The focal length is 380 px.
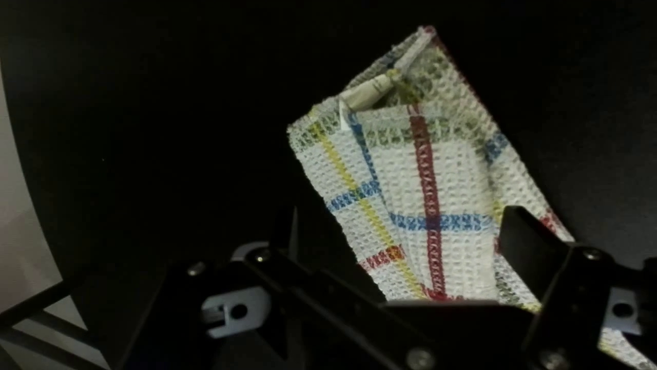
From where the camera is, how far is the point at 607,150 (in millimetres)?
165

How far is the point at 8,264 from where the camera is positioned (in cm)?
64.3

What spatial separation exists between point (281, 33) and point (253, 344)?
0.281 metres

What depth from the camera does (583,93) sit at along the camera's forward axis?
0.527ft

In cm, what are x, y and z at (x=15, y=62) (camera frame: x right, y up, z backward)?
(-31.4, 12.2, -37.4)

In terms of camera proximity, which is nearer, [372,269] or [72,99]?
[372,269]

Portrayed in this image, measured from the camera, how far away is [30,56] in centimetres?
35.6

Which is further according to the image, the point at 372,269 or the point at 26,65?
the point at 26,65

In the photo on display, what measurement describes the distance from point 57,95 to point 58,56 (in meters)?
0.042

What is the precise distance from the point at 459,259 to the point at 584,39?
0.119 metres

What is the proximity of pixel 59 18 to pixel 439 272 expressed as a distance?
1.170ft

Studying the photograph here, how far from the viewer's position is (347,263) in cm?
26.2

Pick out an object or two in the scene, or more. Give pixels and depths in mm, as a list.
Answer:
- towel (456,169): 190 mm

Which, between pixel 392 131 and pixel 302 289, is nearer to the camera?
pixel 302 289

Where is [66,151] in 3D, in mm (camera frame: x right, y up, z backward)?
(-275, 36, -390)

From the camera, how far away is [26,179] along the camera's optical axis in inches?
18.33

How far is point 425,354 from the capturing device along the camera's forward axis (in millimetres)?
70

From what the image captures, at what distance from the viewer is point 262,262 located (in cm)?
11.3
